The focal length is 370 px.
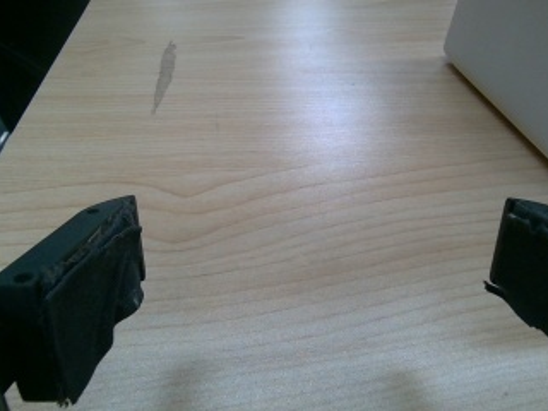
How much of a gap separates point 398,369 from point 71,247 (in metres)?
0.098

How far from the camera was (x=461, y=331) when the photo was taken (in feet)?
0.401

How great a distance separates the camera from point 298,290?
0.434 feet

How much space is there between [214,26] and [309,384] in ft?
0.879

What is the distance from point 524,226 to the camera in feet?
0.260

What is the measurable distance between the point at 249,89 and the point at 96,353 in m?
0.183

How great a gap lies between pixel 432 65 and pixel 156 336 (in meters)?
0.238

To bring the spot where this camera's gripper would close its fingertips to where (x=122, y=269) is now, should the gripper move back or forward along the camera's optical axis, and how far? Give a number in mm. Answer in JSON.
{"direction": "back", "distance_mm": 34}

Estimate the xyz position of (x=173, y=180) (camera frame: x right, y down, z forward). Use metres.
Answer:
(-0.045, -0.011, 0.170)

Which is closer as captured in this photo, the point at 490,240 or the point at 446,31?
the point at 490,240

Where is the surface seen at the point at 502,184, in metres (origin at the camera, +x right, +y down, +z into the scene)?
(0.107, -0.010, 0.171)

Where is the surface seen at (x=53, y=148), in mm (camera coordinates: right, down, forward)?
(-109, -28, 184)

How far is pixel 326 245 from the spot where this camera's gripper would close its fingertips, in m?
0.035

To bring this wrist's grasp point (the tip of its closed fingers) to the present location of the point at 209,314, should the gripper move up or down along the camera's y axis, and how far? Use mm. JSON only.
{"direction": "down", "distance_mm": 29}

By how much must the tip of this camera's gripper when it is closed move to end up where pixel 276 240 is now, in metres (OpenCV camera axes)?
(-0.010, 0.006, 0.034)

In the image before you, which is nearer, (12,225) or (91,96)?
(12,225)

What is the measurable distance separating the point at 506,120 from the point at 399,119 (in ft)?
0.199

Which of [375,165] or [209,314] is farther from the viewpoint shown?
[375,165]

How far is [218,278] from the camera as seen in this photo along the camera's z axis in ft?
0.444

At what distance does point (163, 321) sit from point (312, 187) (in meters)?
0.084

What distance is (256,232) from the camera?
150 millimetres

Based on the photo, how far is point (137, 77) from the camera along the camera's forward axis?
0.232 m

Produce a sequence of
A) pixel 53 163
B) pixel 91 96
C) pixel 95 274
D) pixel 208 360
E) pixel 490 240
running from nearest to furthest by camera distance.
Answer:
pixel 95 274 < pixel 208 360 < pixel 490 240 < pixel 53 163 < pixel 91 96

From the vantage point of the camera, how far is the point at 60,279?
0.061 m

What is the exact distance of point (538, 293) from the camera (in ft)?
0.254

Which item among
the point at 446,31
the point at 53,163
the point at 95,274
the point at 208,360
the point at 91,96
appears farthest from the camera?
the point at 446,31

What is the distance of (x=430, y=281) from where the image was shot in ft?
0.443
